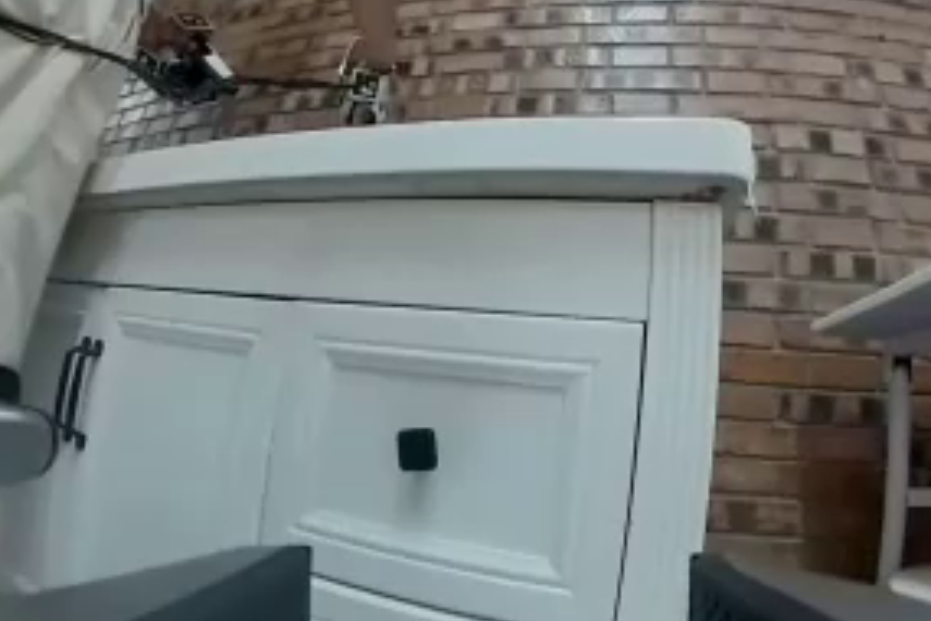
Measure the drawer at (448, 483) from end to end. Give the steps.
Physical size: about 21.6 cm
Opposite edges: (435, 605), (468, 316)
Size in the image = sqrt((468 - 435)^2 + (605 - 316)^2) = 291 px
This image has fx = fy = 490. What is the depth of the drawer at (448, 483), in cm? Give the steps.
Depth = focal length * physical size / size in the image = 490 * 21.6 / 291 = 36.4 cm
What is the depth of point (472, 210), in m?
0.393
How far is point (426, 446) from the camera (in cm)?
34.3
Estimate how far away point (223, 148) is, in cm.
43.5
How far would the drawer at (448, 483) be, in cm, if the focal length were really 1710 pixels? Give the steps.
Depth = focal length * physical size / size in the image = 1710 * 21.6 / 291 = 126.9 cm
